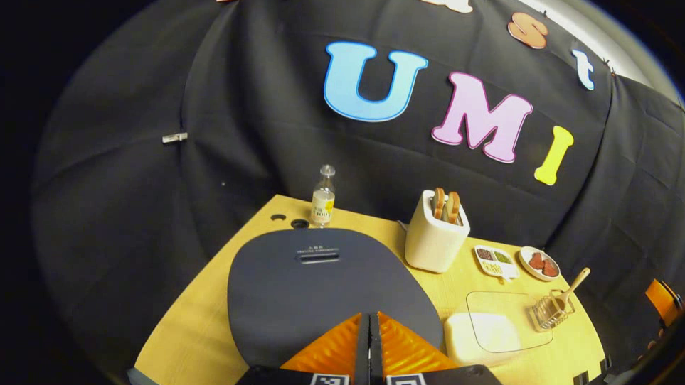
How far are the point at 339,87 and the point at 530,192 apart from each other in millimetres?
867

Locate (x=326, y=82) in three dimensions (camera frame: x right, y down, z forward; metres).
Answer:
(-0.060, -0.408, 0.660)

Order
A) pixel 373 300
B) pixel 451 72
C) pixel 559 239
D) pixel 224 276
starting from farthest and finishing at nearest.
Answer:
pixel 559 239, pixel 451 72, pixel 224 276, pixel 373 300

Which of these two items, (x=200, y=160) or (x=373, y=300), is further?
(x=200, y=160)

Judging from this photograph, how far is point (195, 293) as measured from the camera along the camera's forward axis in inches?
13.53

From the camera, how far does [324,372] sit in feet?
0.233

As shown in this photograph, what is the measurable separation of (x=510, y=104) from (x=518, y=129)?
0.112 meters

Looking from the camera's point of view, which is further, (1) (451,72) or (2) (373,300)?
(1) (451,72)

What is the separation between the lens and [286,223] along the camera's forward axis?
647mm

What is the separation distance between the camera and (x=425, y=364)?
0.070m

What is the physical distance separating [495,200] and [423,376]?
88.6 centimetres

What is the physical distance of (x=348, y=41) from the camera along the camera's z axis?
1.970 ft

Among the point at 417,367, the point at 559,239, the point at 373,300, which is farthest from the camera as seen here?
the point at 559,239

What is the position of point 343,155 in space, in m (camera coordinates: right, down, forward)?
(0.003, -0.137, 0.740)

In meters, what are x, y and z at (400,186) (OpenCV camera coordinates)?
(0.198, -0.025, 0.759)

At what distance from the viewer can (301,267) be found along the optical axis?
0.790 ft

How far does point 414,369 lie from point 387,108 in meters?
0.733

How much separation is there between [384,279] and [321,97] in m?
0.652

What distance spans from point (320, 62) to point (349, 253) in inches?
27.00

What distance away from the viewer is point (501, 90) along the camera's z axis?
586mm

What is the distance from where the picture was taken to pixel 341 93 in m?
0.670

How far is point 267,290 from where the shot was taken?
20.4 cm

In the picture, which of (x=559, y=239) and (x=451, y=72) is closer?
(x=451, y=72)
